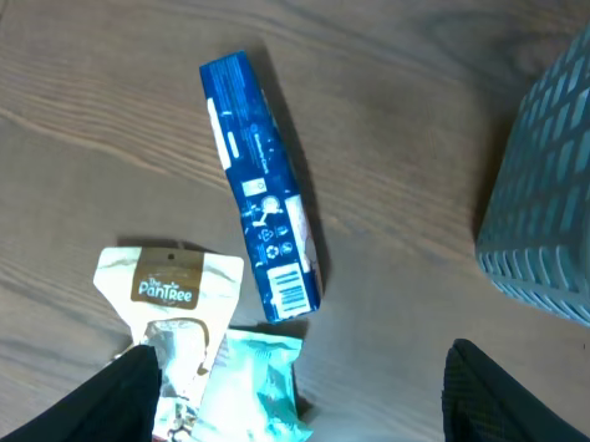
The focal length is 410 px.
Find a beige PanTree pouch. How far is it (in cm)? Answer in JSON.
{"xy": [171, 288], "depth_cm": 42.3}
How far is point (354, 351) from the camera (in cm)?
43.4
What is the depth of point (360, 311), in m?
0.44
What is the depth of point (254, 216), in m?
0.39
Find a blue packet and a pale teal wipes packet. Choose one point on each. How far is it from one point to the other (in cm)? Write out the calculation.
Blue packet: pixel (281, 249), depth ~ 38.2 cm
Pale teal wipes packet: pixel (248, 417), depth ~ 40.2 cm
Offset in the image plane ~ 17.2 cm
Depth offset = 40.2 - 38.2 = 2.0 cm
Straight-line distance = sqrt(offset in the image plane**2 + depth offset**2) = sqrt(17.2**2 + 2.0**2) = 17.3 cm
